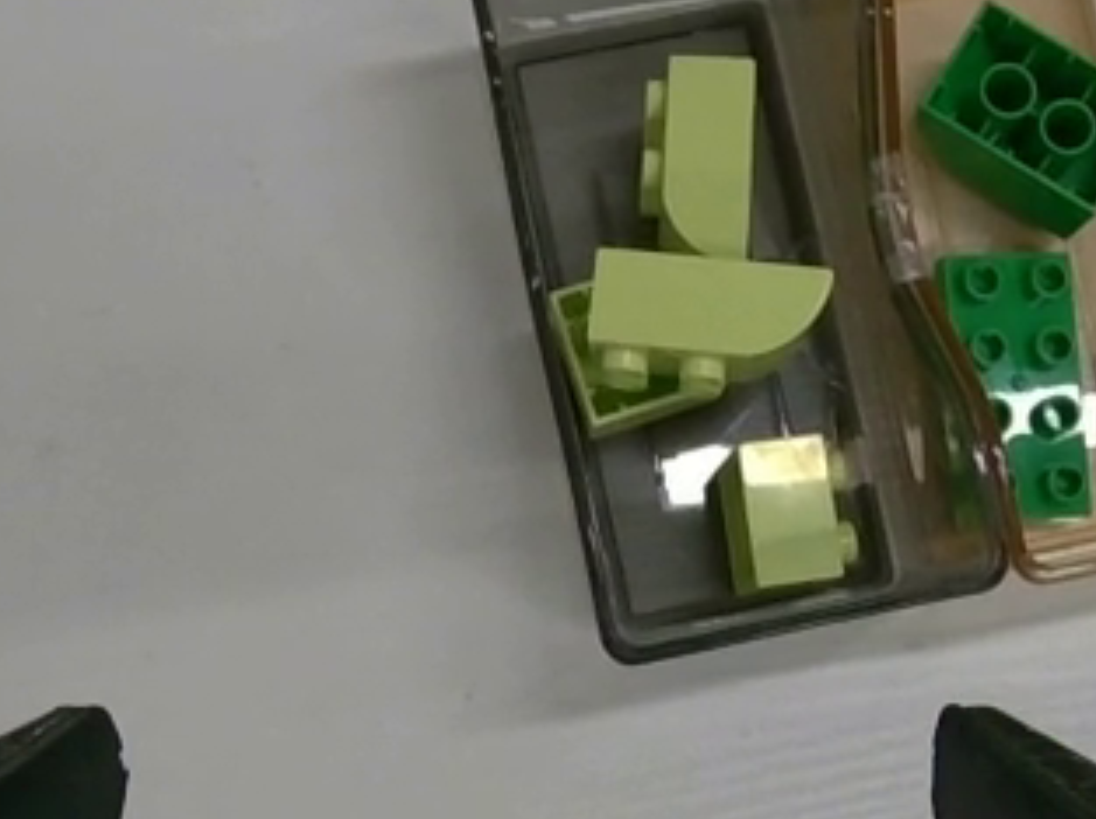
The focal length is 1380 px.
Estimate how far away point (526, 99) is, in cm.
33.2
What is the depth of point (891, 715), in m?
0.324
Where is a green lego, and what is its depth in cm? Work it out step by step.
Location: (1024, 120)
Edge pixels: (986, 195), (1074, 52)
Apparent size = sqrt((1074 - 986)^2 + (195 - 52)^2) = 168 px
True size ≈ 3.7 cm
Depth = focal length * true size / apparent size = 1380 * 3.7 / 168 = 30.4 cm
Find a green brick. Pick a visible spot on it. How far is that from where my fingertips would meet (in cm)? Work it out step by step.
Where the fingertips would meet: pixel (516, 736), depth ≈ 14.9 cm
Green brick: pixel (1006, 302), depth ≈ 31.9 cm
Forward = object depth - fingertip depth = 31.9 - 14.9 = 17.0 cm
Right of the fingertips ≈ 10.8 cm
Down from the fingertips ≈ -8.2 cm
Distance = sqrt(forward^2 + right^2 + down^2) = sqrt(17.0^2 + 10.8^2 + (-8.2)^2) = 21.7 cm
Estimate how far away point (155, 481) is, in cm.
32.4
